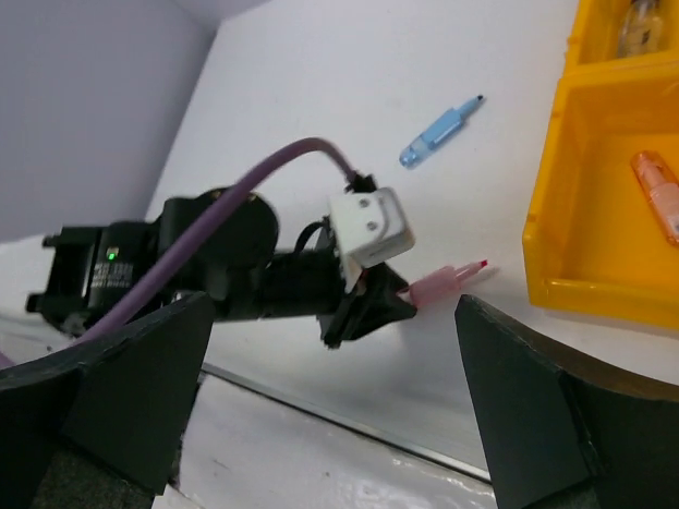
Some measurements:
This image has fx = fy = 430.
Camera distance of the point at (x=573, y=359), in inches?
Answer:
3.4
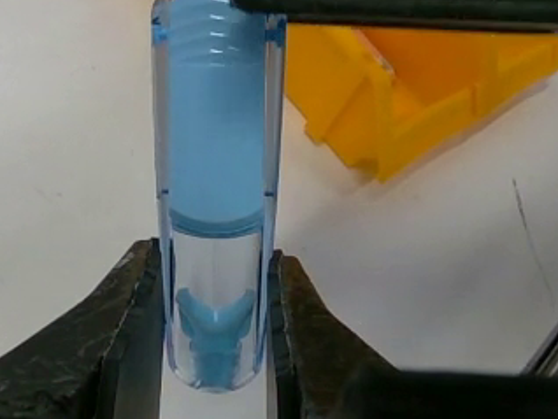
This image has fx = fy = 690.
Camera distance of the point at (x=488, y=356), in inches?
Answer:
16.4
